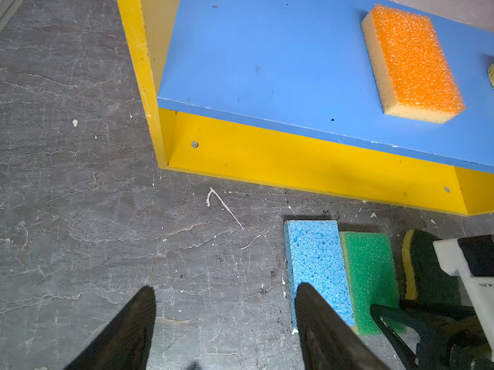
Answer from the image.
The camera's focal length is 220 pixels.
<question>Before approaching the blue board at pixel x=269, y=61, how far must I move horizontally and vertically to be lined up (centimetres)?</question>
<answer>Go 4.2 cm right and 8.6 cm up.</answer>
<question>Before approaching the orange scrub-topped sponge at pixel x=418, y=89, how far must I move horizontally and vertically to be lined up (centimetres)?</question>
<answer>Go 17.6 cm right and 6.5 cm up.</answer>
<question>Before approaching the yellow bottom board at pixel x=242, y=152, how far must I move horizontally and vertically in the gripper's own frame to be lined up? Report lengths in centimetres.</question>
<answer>Move the gripper 2.8 cm right and 2.5 cm down.</answer>
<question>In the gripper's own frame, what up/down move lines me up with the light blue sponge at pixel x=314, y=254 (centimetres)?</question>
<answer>The gripper's vertical error to the light blue sponge at pixel x=314, y=254, expressed in its own frame, is 12.5 cm down.</answer>
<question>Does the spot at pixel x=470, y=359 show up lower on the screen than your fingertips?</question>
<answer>Yes.</answer>
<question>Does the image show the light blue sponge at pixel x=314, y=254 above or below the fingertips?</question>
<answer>The light blue sponge at pixel x=314, y=254 appears above the fingertips in the image.</answer>
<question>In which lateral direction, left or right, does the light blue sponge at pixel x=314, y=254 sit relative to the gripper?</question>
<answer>I'd say right.</answer>
